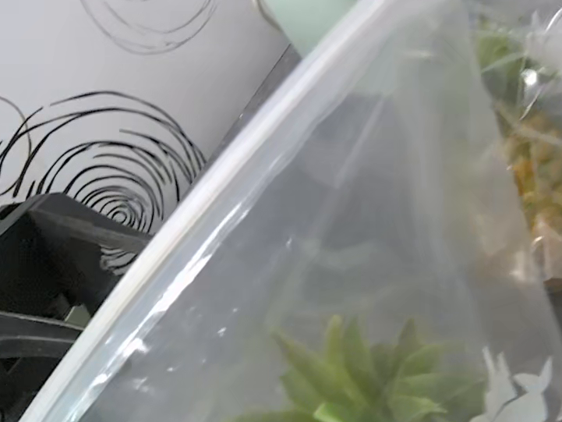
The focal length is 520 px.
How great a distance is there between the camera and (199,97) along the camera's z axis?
77.8 cm

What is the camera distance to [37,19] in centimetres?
65.0

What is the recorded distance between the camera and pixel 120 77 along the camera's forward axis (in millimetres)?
716

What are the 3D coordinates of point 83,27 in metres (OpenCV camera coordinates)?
(-0.236, -0.204, 0.677)

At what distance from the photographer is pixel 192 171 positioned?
0.80 m

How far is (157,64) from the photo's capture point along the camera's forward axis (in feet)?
2.42

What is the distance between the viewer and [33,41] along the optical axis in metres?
0.65

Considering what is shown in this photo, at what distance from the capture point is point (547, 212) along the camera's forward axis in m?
0.30

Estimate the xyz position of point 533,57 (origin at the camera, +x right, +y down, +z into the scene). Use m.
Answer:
(0.165, -0.093, 0.334)

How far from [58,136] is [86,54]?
0.10 meters

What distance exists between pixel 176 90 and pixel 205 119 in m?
0.06

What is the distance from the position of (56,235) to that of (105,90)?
486mm

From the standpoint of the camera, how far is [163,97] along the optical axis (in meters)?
0.75

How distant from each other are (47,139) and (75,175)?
0.05m

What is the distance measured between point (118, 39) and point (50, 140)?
0.15 meters

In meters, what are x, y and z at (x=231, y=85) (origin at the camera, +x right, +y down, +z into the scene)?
(-0.070, -0.170, 0.800)

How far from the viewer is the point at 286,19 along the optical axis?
0.54 m

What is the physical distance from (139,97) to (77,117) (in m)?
0.08
